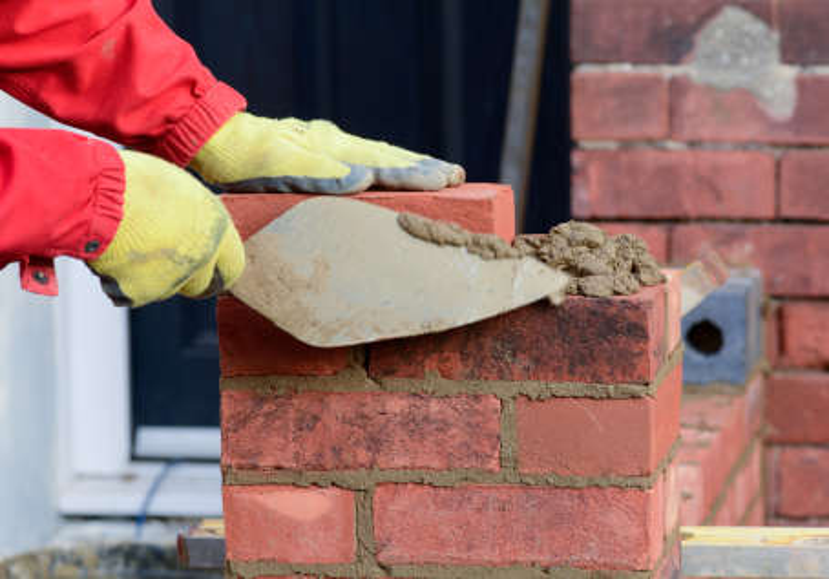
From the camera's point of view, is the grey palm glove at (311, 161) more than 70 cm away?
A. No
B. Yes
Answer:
B.
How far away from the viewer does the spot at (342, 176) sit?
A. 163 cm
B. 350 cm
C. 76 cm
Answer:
A.
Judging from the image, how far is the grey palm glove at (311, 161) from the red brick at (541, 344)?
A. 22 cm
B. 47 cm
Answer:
A.
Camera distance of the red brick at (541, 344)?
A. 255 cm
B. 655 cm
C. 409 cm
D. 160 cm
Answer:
D.
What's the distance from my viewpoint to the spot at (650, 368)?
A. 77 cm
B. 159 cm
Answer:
B.
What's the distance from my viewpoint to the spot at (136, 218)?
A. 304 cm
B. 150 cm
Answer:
B.
